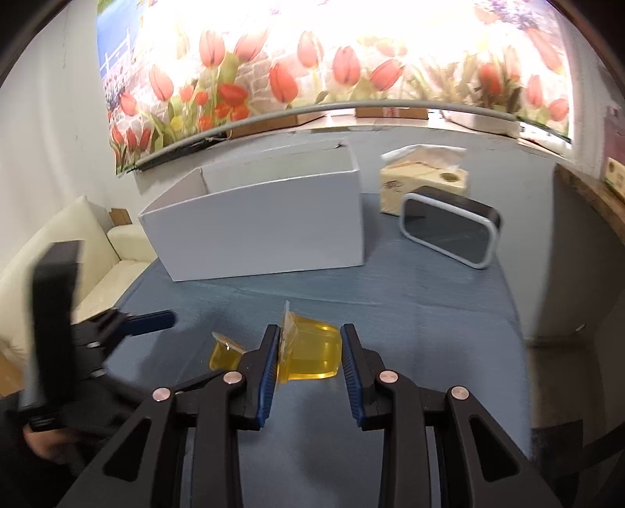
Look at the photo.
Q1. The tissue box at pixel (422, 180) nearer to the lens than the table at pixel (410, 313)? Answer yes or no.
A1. No.

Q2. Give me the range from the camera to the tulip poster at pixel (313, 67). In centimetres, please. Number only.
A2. 37.2

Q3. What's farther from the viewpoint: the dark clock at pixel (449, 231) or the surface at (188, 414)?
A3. dark clock at pixel (449, 231)

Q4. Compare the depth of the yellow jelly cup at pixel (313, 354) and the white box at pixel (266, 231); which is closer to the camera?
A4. yellow jelly cup

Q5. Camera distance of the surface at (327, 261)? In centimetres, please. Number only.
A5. 28.9

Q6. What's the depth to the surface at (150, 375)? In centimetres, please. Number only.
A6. 20.7

